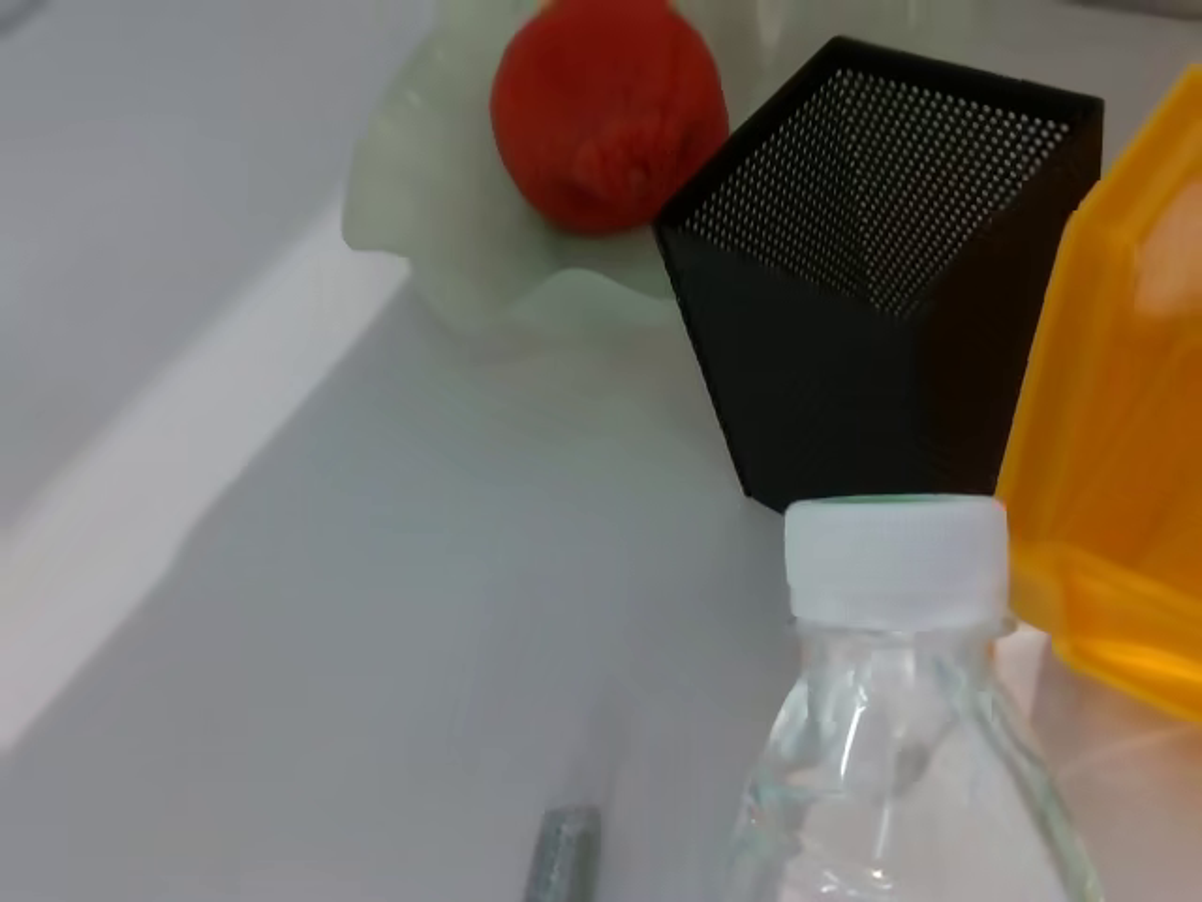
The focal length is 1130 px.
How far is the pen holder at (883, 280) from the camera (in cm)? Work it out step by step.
Real size ≈ 12.8 cm
Opposite edges: (772, 510), (925, 56)
Size in the image = sqrt((925 - 772)^2 + (510 - 56)^2) = 479 px
Depth = focal length * real size / size in the image = 1130 * 12.8 / 479 = 30.2 cm
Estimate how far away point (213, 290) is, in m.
0.480
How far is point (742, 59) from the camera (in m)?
0.439
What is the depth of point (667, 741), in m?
0.297
